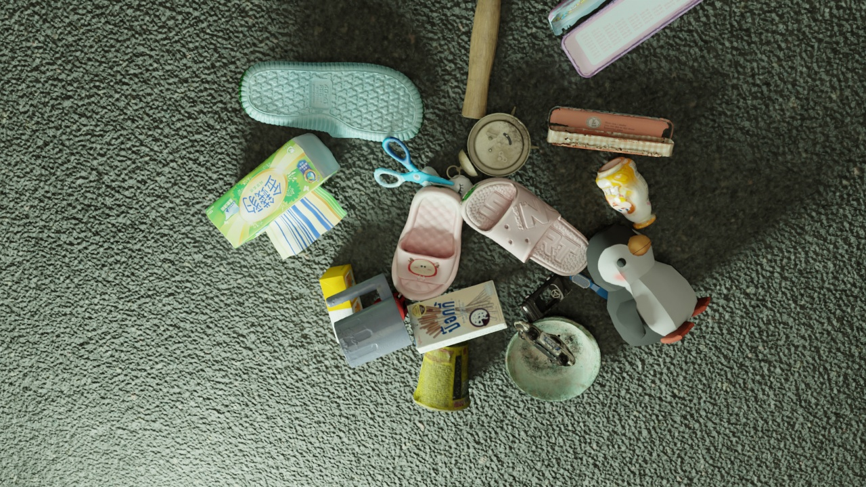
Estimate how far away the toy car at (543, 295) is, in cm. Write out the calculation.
Opposite edges: (526, 319), (569, 279)
Physical size across the line of sight ≈ 9.5 cm
Size in the image = √((569 - 526)² + (319 - 279)²) = 59 px
Focal length ≈ 620 px
Depth = focal length · physical size / size in the image = 620 · 9.5 / 59 = 99.8 cm
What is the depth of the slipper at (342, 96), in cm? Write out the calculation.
Opposite edges: (240, 93), (422, 105)
Physical size across the line of sight ≈ 27.7 cm
Size in the image = √((422 - 240)² + (105 - 93)²) = 182 px
Depth = focal length · physical size / size in the image = 620 · 27.7 / 182 = 94.4 cm
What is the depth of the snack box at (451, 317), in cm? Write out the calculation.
Opposite edges: (412, 331), (500, 304)
Physical size across the line of sight ≈ 15.1 cm
Size in the image = √((500 - 412)² + (331 - 304)²) = 92 px
Depth = focal length · physical size / size in the image = 620 · 15.1 / 92 = 101.8 cm
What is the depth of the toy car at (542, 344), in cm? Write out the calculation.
Opposite edges: (517, 321), (574, 364)
Physical size across the line of sight ≈ 11.4 cm
Size in the image = √((574 - 517)² + (364 - 321)²) = 71 px
Depth = focal length · physical size / size in the image = 620 · 11.4 / 71 = 99.5 cm
